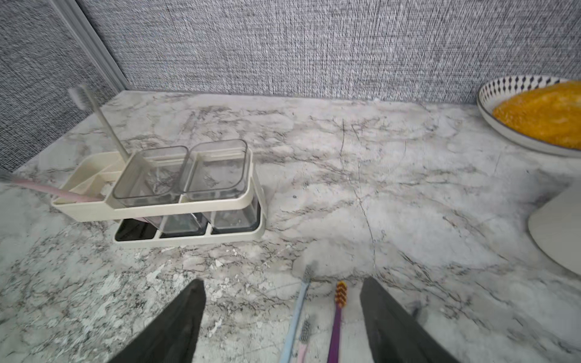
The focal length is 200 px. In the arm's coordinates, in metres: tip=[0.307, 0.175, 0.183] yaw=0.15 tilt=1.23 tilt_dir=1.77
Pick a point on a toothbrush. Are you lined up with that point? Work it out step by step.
Toothbrush: pixel (307, 273)
Where the gripper would land, going straight down: (303, 344)
Gap right in the image ≈ 0.009 m
Gap up in the image ≈ 0.068 m
Image right, in the arm's axes = (cos(yaw), sin(yaw)) = (cos(0.15), sin(0.15)) = (0.989, 0.149)
Image up, in the arm's axes = (-sin(yaw), cos(yaw)) = (-0.149, 0.989)
Move = gap right * image right + gap up * image up = 0.009 * (0.989, 0.149) + 0.068 * (-0.149, 0.989) = (-0.001, 0.069) m
Target = tip + move = (0.307, 0.175) + (-0.001, 0.069) = (0.306, 0.244) m
Distance to move = sqrt((-0.001)^2 + 0.069^2) = 0.069 m
Lined up (within 0.02 m)? 0.069 >= 0.02, so no
